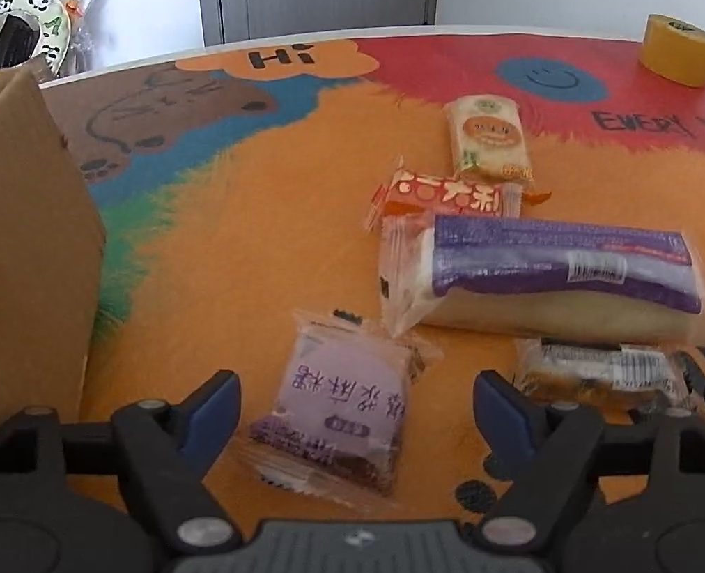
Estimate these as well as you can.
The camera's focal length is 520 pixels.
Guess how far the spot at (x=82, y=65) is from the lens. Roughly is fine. About 1420 millimeters.
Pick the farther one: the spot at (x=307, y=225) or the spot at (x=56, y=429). The spot at (x=307, y=225) sits farther back.
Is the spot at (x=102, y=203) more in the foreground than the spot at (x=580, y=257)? Nope.
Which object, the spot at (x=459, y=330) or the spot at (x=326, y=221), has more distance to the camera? The spot at (x=326, y=221) is the farther one.
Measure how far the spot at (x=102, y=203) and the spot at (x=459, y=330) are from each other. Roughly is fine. Around 187 millimeters, point to point.
